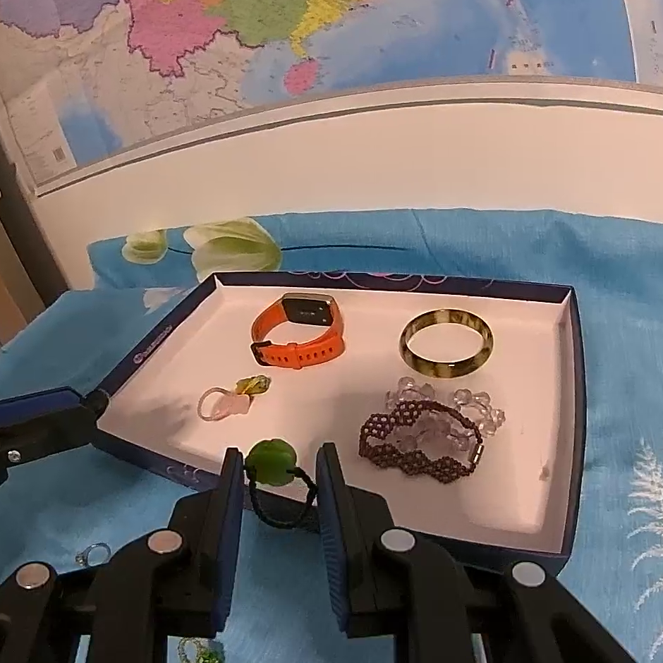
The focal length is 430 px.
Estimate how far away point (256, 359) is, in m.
0.307
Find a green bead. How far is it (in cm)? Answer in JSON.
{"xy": [272, 459], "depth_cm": 12.3}
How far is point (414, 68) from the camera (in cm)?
27.1
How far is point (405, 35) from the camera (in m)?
0.255
